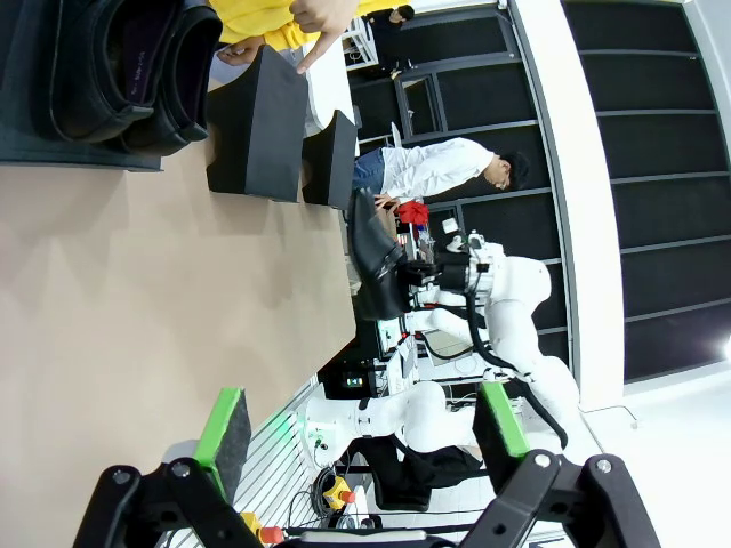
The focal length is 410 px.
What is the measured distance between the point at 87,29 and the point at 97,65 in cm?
3.2

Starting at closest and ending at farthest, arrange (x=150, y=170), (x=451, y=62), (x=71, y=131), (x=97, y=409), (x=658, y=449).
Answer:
(x=71, y=131) < (x=97, y=409) < (x=150, y=170) < (x=658, y=449) < (x=451, y=62)

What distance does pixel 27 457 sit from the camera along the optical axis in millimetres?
243

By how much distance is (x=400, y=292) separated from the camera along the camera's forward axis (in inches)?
32.82

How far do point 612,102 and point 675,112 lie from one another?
2.779 feet

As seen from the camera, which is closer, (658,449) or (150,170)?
(150,170)

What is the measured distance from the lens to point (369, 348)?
220.3 cm

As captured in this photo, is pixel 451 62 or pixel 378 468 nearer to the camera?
pixel 378 468

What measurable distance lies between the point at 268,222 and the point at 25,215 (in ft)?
1.751

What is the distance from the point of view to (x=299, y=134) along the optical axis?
0.758 metres

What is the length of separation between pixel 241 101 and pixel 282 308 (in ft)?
1.322

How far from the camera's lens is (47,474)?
258mm

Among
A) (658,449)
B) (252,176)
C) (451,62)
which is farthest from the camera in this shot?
(451,62)

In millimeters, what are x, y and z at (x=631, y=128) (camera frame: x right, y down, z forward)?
(3019, -1722, 3799)

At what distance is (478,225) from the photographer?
4.856m

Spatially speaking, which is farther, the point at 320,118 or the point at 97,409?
the point at 320,118

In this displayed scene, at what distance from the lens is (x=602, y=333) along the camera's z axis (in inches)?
161.51

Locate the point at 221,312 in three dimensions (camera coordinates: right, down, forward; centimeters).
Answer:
(-21.5, 4.8, 59.6)

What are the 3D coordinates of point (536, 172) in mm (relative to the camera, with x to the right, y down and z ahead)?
(2034, -1273, 4522)

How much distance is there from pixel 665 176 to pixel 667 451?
2967 mm

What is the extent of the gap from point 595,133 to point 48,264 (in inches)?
190.60

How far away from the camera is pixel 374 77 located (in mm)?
4911

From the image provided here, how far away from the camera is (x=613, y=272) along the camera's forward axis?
4000 millimetres
